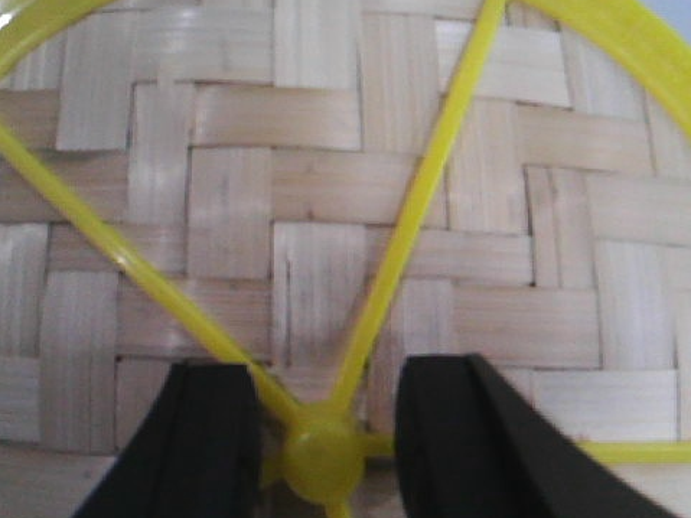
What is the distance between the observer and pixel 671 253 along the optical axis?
150 mm

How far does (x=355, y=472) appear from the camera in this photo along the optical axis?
0.406ft

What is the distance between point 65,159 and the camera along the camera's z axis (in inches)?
5.45

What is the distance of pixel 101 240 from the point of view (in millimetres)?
135

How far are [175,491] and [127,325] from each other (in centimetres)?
5.7

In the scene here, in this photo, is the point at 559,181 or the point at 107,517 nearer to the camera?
the point at 107,517

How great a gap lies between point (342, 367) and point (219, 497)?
5.1 cm

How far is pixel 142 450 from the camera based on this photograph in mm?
89

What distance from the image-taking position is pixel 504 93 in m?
0.145

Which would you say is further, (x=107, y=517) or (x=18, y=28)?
(x=18, y=28)

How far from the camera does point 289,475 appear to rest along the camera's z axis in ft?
0.405

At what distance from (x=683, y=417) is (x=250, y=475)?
0.312 feet

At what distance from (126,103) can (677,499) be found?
136mm

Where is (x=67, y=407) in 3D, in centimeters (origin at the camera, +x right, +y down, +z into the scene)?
(-5.3, 2.8, 13.4)

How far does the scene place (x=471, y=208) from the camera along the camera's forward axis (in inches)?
5.48

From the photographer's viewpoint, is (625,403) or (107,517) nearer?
(107,517)

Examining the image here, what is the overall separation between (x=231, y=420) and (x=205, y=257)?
0.148 feet

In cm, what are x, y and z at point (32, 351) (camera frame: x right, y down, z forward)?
(-6.0, 1.8, 13.6)

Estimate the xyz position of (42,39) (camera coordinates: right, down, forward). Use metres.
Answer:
(-0.063, -0.045, 0.143)

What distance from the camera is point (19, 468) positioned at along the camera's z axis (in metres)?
0.136
